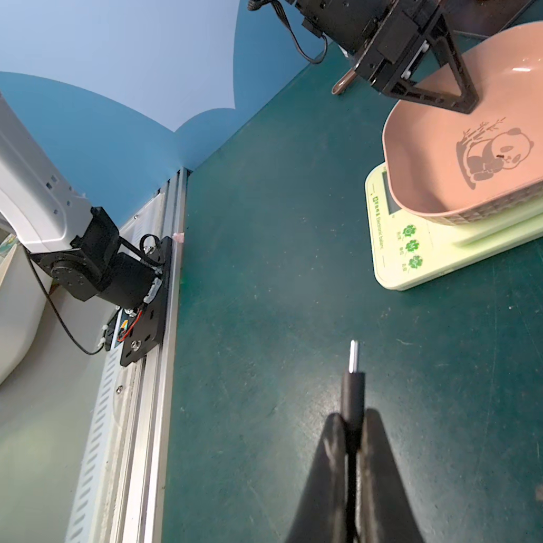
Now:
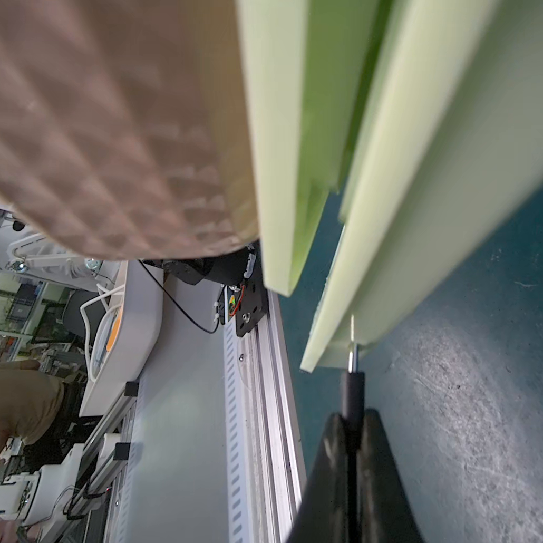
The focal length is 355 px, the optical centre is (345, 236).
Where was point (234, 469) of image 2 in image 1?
[78, 521]
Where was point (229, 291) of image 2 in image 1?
[123, 314]
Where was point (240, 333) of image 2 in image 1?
[124, 363]
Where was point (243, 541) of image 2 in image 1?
out of view
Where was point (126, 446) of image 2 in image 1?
out of view
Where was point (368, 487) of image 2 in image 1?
on the gripper
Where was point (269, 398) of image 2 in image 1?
[141, 437]
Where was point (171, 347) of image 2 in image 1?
[38, 370]
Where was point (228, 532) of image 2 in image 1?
out of view
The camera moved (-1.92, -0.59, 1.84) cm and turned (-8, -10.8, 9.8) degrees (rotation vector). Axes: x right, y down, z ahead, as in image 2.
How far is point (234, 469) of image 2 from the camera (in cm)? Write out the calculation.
Match in image 1: (78, 521)
Lens distortion: small, but non-square pixels can throw off triangulation
Estimated depth ~ 41.7 cm
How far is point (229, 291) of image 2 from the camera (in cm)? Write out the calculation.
Match in image 1: (123, 314)
Lens distortion: small
Corrected for the turn = (123, 314) rotated by (8, 10.8, -9.8) degrees = (221, 286)
Disparity in x = 221 - 229 = -8 px, too small to triangulate
Estimated depth ~ 58.6 cm
